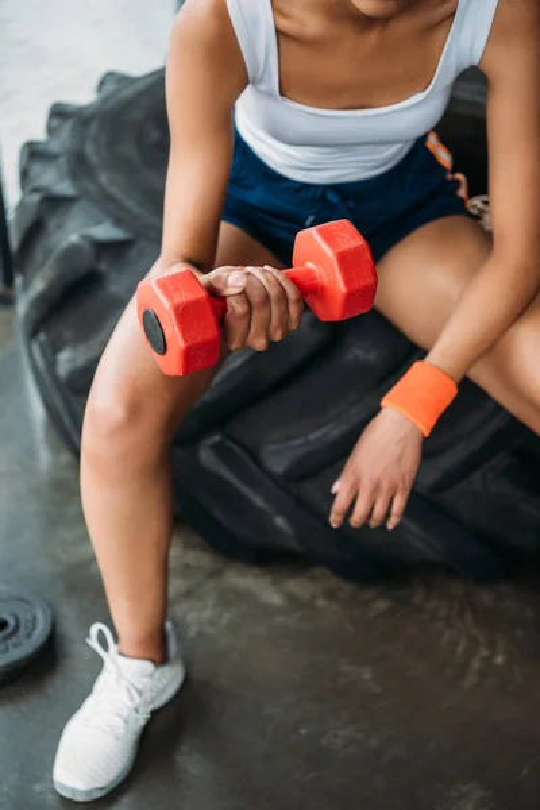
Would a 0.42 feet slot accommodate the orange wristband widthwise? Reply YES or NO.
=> YES
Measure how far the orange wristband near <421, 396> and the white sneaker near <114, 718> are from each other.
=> 1.5 feet
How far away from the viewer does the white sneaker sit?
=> 5.3 feet
